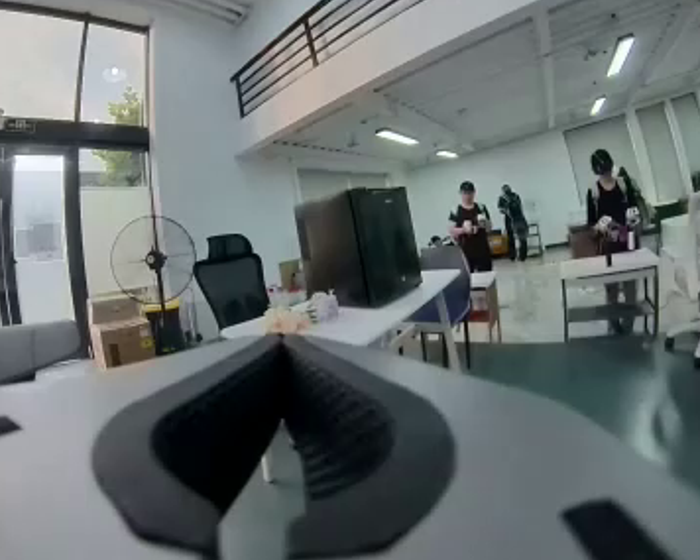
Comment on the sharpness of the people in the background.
The people in the background look soft and lacking in fine detail.
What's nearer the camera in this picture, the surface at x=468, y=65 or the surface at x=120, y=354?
the surface at x=120, y=354
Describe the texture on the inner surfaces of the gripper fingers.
The inner surfaces are black with a ridged, bumpy texture.
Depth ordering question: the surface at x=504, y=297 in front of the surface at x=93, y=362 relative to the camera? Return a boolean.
false
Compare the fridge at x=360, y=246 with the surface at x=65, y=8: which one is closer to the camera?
the fridge at x=360, y=246
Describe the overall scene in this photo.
A gripper with dark, pointed fingers is in the foreground of a bright, white-walled room with a railed upper level. A black fridge sits on a white table near an office chair, a standing fan and cardboard boxes. Three people stand farther back on the right, some of them near tables.
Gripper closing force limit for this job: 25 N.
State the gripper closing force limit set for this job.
25 N
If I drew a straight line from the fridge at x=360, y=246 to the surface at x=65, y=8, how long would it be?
4.82 meters
